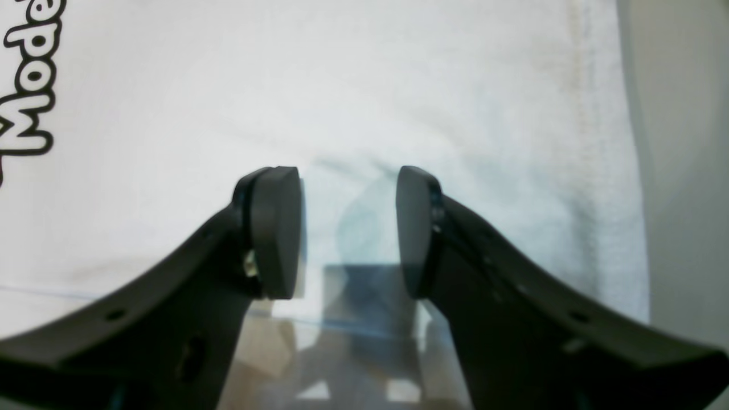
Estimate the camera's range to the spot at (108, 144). 13.4 centimetres
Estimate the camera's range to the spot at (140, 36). 13.7 centimetres
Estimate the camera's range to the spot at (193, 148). 13.4 centimetres
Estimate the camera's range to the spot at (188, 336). 6.5 centimetres
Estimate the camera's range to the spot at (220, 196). 13.0 centimetres
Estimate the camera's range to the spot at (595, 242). 11.2 centimetres
